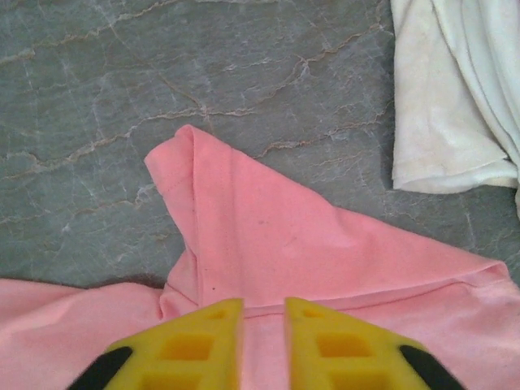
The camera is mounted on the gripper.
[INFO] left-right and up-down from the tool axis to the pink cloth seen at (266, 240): 0.1 cm right, then 3.4 cm down
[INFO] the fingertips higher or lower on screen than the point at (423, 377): higher
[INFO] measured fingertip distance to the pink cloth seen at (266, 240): 9.3 cm
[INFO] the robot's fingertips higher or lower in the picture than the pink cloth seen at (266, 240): lower
